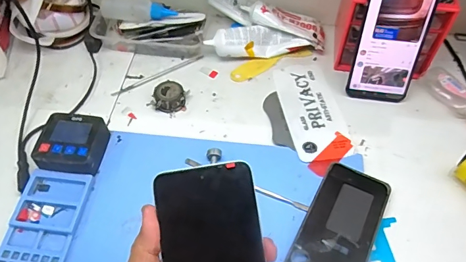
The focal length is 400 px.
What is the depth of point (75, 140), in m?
0.454
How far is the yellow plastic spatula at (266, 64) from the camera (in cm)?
57.9
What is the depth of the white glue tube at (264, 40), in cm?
57.2
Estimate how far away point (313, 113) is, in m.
0.518
